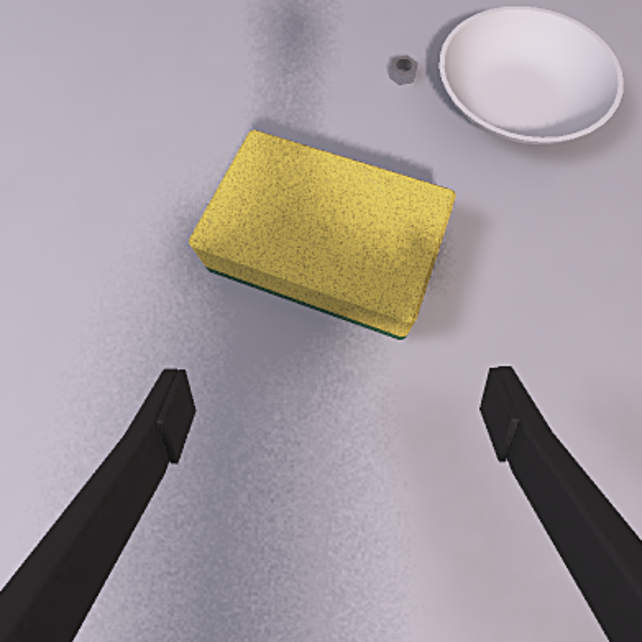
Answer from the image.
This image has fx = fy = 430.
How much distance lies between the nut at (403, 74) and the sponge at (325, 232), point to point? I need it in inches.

5.4

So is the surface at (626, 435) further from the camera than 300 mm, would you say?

no

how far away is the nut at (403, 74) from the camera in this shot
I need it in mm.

262

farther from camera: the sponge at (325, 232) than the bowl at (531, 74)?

no

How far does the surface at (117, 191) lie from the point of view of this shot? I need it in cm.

25.5

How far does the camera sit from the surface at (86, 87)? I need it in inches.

11.0

